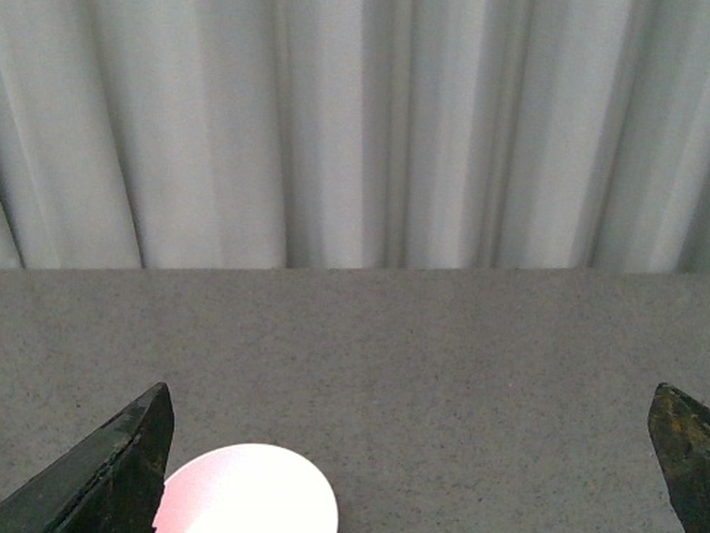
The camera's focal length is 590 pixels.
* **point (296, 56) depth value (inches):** 23.6
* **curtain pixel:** (352, 85)
